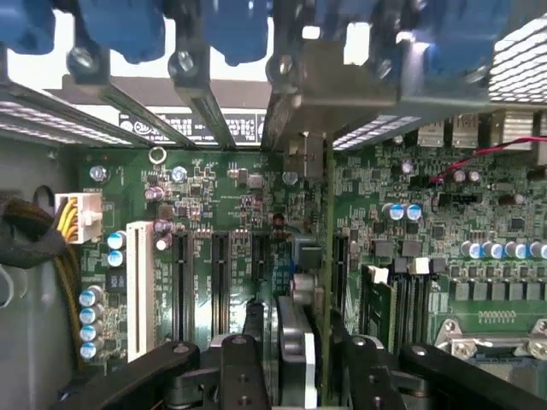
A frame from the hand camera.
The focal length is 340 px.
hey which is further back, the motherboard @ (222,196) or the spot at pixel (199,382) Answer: motherboard @ (222,196)
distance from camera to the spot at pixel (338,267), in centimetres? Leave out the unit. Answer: 17.4
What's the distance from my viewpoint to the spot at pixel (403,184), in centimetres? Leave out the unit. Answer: 18.3
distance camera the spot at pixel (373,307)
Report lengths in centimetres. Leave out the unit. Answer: 17.2
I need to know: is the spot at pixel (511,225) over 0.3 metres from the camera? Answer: no
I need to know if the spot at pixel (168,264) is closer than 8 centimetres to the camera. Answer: no
